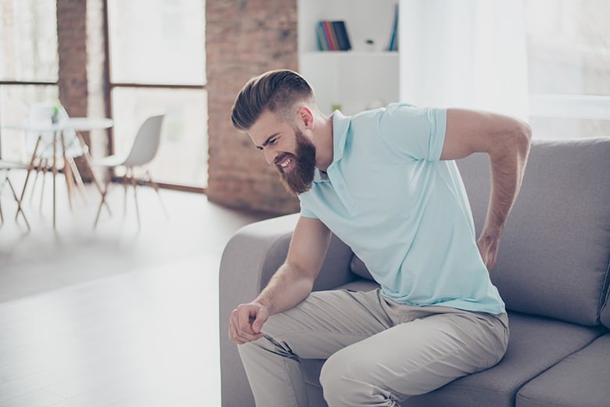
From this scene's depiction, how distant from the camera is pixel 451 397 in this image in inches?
72.9

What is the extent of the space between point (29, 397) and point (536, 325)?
167cm

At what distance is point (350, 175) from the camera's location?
6.66 feet

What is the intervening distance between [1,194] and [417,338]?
18.7ft

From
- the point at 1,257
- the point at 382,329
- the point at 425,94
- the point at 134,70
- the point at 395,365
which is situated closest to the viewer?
the point at 395,365

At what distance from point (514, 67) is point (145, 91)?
14.8 feet

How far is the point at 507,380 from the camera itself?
181cm

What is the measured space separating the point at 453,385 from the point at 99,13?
644 cm

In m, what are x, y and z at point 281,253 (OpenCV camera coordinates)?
(-0.06, 0.14, 2.31)

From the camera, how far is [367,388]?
5.66ft

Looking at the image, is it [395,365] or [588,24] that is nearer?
[395,365]

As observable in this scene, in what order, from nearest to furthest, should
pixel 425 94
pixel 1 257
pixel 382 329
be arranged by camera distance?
1. pixel 382 329
2. pixel 425 94
3. pixel 1 257

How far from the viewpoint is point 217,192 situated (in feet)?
21.9

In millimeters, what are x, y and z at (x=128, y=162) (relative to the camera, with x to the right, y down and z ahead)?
(-1216, -283, 5715)

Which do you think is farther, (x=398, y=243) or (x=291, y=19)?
(x=291, y=19)

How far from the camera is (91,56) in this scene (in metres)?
7.50

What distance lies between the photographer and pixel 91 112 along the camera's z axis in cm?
754

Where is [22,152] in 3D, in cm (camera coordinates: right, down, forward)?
(-292, -53, 857)

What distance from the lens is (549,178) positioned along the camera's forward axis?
7.30 ft

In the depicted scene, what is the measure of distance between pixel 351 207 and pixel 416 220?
0.55ft

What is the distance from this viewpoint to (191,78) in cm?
712

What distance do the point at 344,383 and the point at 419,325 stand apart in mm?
240

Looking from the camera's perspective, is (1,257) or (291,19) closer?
(1,257)
